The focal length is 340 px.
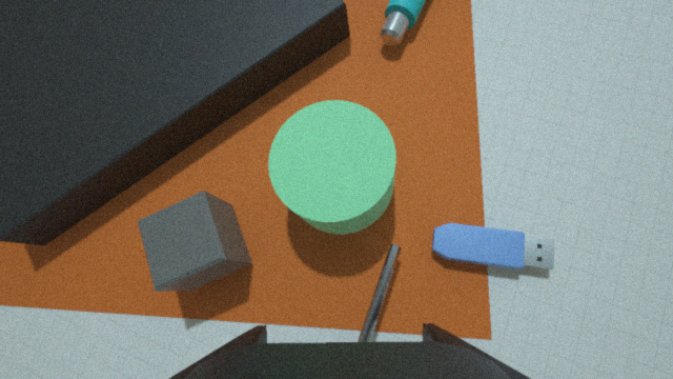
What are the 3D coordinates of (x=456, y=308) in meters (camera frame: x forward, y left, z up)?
(0.146, -0.051, -0.051)

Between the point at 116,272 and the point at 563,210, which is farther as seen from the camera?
the point at 116,272

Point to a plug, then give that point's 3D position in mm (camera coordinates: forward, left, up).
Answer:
[492,246], at (143, -65, -24)

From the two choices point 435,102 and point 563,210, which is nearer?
point 563,210

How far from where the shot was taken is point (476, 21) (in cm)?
18.0

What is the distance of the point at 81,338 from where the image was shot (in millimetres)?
165

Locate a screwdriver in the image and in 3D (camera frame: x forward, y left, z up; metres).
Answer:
(380, 294), at (0.140, -0.018, -0.042)

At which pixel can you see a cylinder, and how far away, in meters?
(333, 165), 0.134 meters

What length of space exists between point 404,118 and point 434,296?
8.5 cm

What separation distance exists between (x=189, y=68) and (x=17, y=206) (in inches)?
4.02

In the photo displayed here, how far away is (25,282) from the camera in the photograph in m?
0.18

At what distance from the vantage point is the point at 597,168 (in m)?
0.15

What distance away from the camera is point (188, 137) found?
0.18 metres

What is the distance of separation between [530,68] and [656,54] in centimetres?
5.7

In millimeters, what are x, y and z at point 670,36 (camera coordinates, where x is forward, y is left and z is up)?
(165, -159, 73)

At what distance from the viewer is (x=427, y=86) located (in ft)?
0.57

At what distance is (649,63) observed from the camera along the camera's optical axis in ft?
0.53

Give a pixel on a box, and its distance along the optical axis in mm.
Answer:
[131,91], 168 mm

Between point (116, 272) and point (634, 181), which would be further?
point (116, 272)

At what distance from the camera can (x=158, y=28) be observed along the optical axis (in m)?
0.18

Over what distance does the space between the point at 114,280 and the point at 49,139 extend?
2.96 inches

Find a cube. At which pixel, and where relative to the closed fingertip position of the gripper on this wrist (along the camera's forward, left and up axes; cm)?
[192,243], offset (-0.4, 6.0, 3.7)
